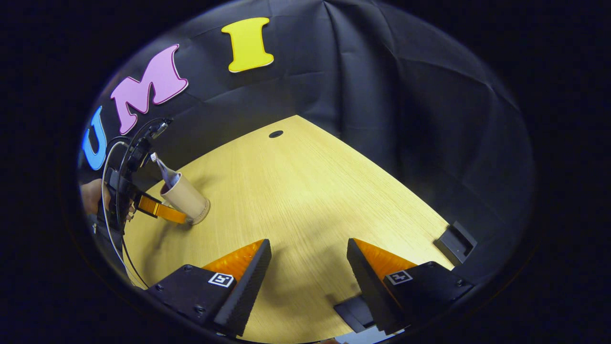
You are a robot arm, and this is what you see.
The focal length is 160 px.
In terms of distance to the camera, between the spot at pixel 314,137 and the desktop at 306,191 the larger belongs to the spot at pixel 314,137.
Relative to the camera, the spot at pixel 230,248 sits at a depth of 21.8cm.
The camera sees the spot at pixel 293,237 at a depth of 21.6cm.
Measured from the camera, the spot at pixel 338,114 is 62.3cm away.
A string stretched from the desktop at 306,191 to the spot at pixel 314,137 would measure 22.4cm.
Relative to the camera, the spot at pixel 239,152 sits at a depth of 48.6cm.
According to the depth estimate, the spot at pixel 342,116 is 61.2cm from the camera.
